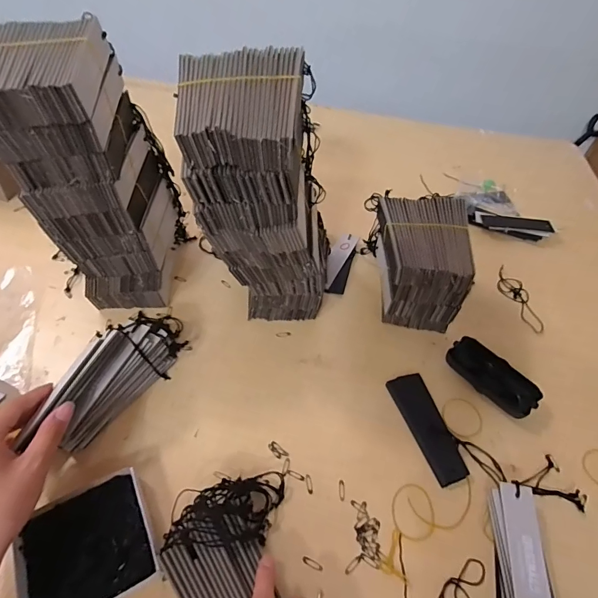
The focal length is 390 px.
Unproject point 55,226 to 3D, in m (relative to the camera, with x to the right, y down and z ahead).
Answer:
(-0.255, -0.076, 0.410)

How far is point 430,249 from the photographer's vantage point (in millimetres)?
458

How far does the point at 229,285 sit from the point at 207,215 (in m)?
0.225

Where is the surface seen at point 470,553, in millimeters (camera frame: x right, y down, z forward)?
(162, 241, 372)

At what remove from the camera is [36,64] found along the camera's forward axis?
332mm

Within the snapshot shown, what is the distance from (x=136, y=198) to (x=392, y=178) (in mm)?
538

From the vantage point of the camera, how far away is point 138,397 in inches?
17.72

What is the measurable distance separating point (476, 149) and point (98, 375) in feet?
2.946

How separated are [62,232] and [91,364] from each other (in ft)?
0.489

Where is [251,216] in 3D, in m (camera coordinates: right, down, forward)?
(-0.045, -0.077, 0.368)

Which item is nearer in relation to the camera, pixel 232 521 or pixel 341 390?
pixel 232 521

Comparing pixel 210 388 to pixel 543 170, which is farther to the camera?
pixel 543 170

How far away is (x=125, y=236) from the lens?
0.443 metres

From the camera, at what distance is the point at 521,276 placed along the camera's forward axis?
62.3 centimetres

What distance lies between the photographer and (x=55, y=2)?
1666 millimetres

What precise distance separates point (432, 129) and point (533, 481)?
839 millimetres

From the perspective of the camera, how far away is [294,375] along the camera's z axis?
0.489 m

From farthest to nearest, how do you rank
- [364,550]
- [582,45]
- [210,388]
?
[582,45]
[210,388]
[364,550]

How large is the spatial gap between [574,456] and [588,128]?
4.287ft

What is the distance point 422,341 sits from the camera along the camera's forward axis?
532 mm

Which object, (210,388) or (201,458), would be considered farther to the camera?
(210,388)

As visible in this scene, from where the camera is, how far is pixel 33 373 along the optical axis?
0.461 meters

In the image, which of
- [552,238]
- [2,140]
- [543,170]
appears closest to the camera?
[2,140]
